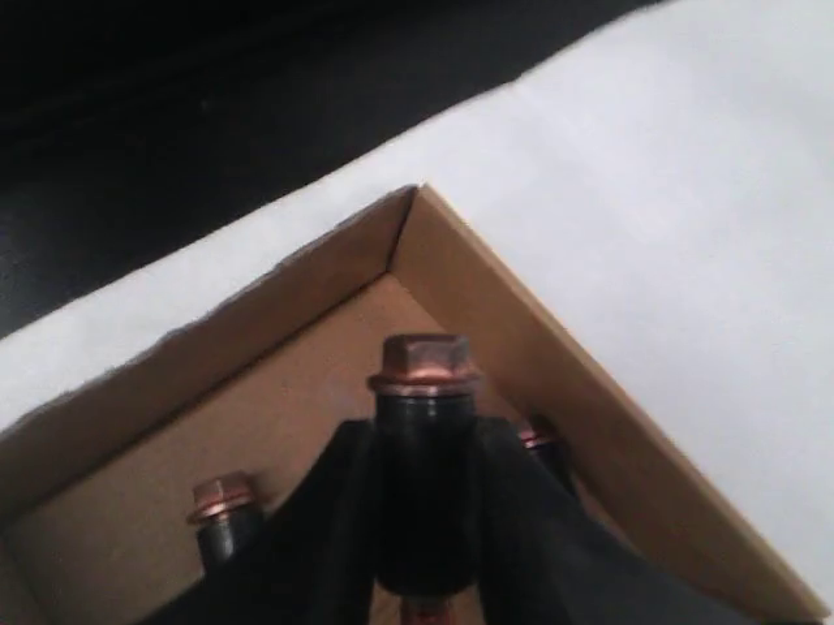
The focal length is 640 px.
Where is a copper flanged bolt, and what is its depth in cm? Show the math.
Location: (424, 365)
Edges: (382, 365), (473, 365)
Apparent span = 473 - 382 = 91 px
Real span ≈ 1.6 cm
Depth = focal length · real span / apparent span = 640 · 1.6 / 91 = 11.3 cm
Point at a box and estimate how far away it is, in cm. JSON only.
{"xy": [248, 391], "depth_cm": 21.4}
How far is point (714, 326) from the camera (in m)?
0.257
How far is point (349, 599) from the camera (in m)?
0.080
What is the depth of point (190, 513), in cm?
19.4
